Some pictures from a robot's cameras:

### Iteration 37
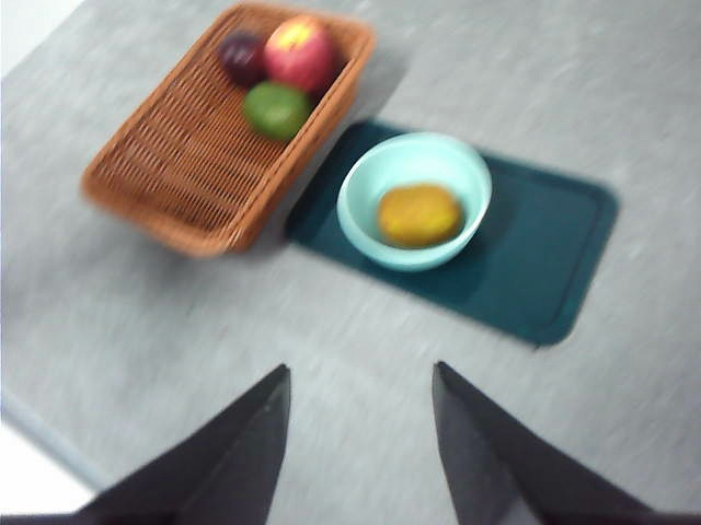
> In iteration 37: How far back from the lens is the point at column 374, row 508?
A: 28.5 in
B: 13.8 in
B
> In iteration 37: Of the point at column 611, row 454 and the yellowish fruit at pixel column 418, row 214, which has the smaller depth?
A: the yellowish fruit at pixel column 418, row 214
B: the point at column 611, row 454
B

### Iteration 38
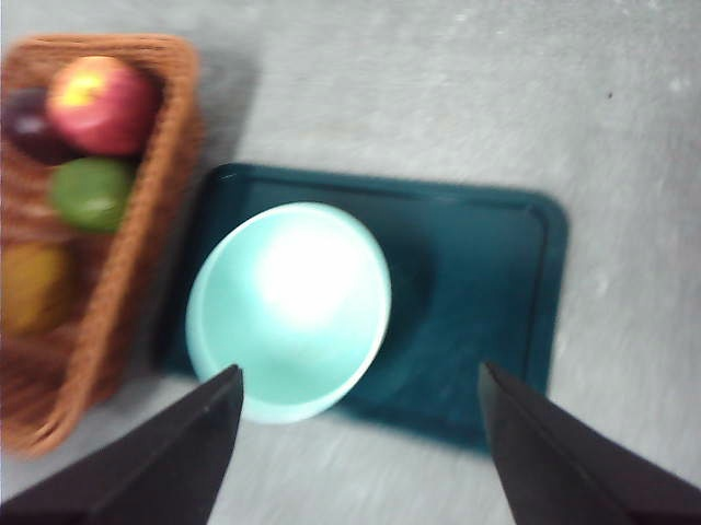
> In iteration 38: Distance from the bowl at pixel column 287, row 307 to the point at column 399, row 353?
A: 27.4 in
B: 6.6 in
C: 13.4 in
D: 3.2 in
D

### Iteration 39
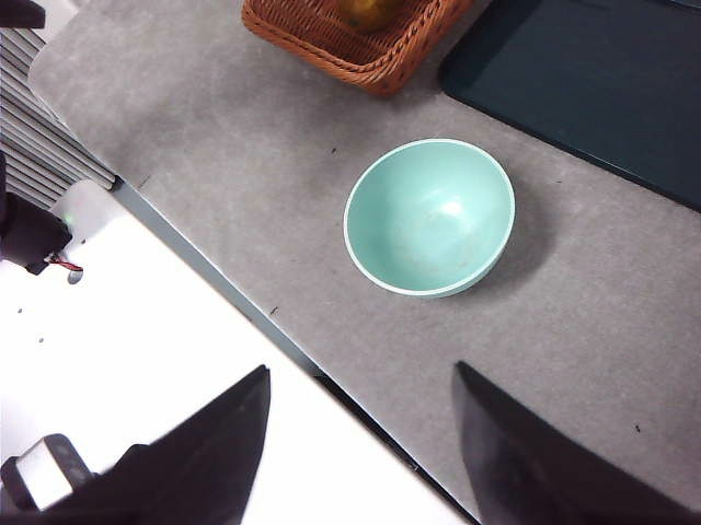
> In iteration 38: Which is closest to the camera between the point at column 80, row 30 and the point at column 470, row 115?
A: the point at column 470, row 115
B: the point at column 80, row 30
A
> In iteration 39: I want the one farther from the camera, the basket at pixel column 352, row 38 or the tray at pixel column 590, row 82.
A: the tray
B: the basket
B

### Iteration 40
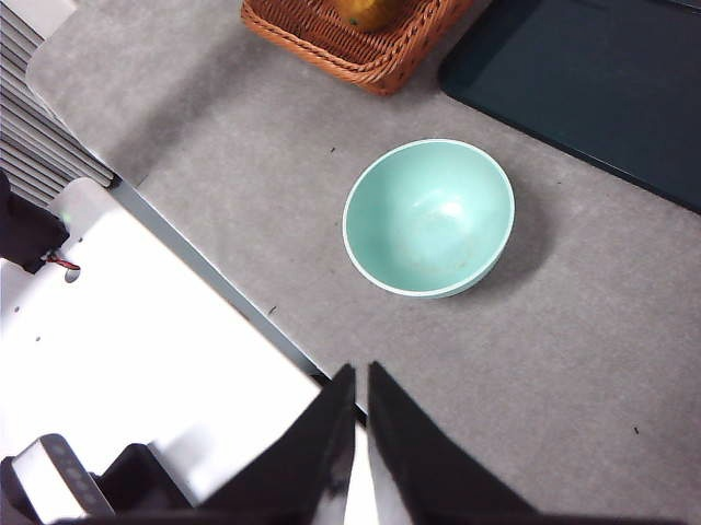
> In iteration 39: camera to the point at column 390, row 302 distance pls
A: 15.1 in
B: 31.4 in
A
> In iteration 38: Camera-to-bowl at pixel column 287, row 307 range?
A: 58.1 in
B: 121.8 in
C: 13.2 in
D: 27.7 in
C
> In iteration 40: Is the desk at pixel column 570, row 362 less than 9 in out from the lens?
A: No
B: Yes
A
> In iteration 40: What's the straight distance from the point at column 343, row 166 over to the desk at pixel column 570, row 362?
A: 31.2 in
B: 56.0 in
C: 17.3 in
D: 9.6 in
D
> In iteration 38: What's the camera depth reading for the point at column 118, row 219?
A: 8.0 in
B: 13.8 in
B
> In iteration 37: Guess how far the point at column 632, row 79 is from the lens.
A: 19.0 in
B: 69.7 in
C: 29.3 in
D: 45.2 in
A
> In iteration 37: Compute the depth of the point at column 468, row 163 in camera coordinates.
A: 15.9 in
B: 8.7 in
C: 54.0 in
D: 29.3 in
A
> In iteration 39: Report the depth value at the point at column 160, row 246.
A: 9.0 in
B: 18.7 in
B
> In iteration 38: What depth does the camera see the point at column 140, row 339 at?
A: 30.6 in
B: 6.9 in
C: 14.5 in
C
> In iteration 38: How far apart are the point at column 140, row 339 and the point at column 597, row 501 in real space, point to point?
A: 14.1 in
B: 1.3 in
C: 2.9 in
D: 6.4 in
A
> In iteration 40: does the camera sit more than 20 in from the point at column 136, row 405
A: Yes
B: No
B
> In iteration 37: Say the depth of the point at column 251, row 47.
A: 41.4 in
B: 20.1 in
B
